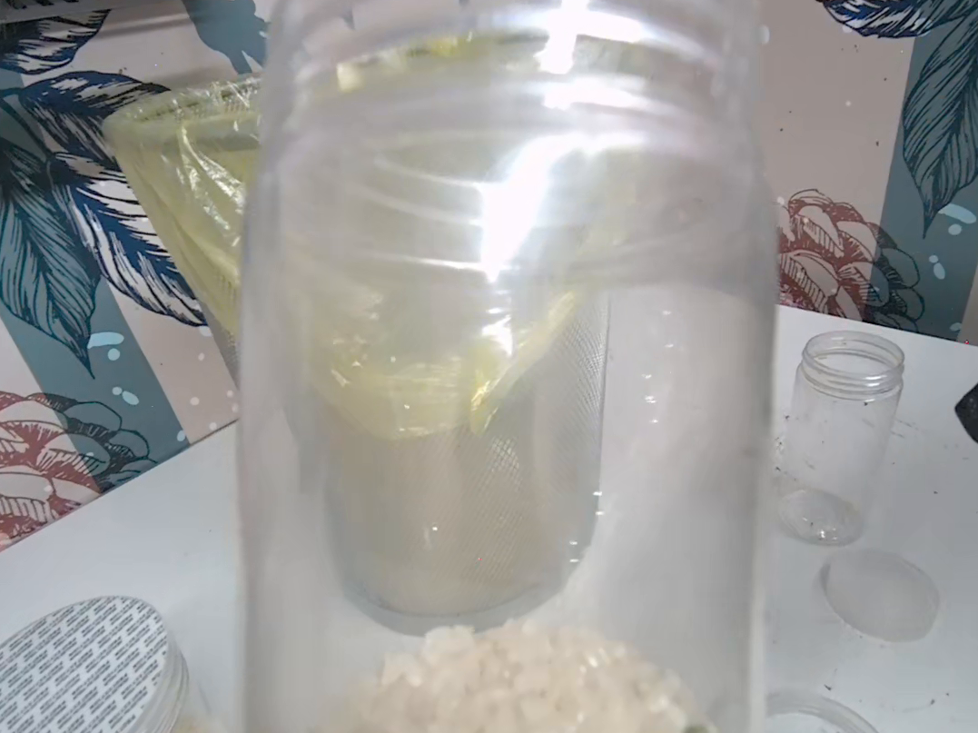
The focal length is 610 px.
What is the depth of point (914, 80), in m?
0.54
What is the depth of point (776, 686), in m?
0.33
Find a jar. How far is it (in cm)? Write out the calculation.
Pixel: (849, 369)
Endpoints: (809, 540), (861, 331)
Size in the image = √((861 - 809)² + (540 - 331)²) = 215 px
Physical size ≈ 13.0 cm
Depth = focal length · physical size / size in the image = 610 · 13.0 / 215 = 36.9 cm
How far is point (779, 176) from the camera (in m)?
0.66
